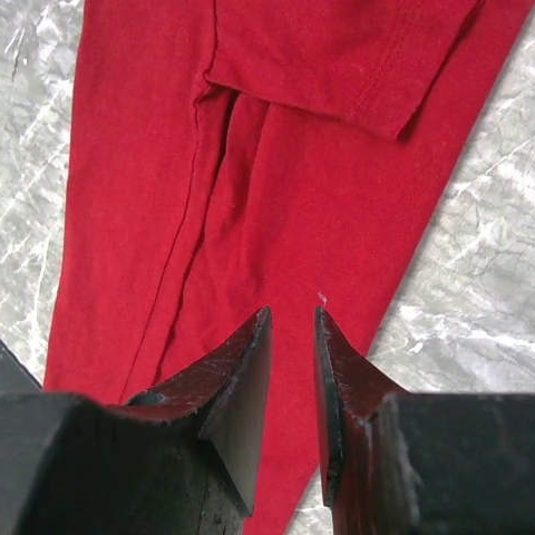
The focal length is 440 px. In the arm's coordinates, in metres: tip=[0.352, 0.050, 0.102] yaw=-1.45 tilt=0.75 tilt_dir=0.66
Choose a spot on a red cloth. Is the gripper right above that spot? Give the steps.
Red cloth: pixel (264, 149)
Spot straight below the gripper: (371, 264)
Offset right in the image ≈ -0.058 m
Offset up in the image ≈ 0.057 m
Image right, in the arm's axes = (cos(yaw), sin(yaw)) = (cos(-1.45), sin(-1.45)) = (0.121, -0.993)
Image up, in the arm's axes = (-sin(yaw), cos(yaw)) = (0.993, 0.121)
Move = offset right × image right + offset up × image up = -0.058 × (0.121, -0.993) + 0.057 × (0.993, 0.121) = (0.050, 0.064) m
New position = tip + move = (0.352, 0.050) + (0.050, 0.064) = (0.402, 0.114) m
Length of the move = √(0.050² + 0.064²) = 0.081 m
Lined up (within 0.02 m)? 0.081 ≥ 0.02, so no
